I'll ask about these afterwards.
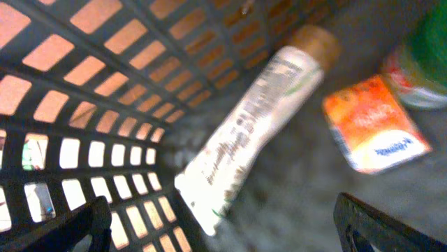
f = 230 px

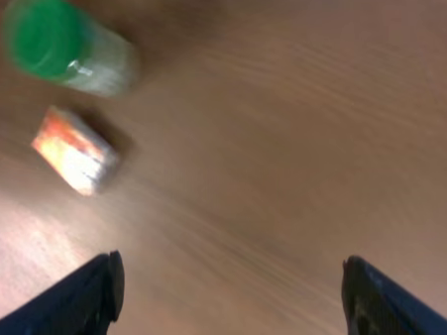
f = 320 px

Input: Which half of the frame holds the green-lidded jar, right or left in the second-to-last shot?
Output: right
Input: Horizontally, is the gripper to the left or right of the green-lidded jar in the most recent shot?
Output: right
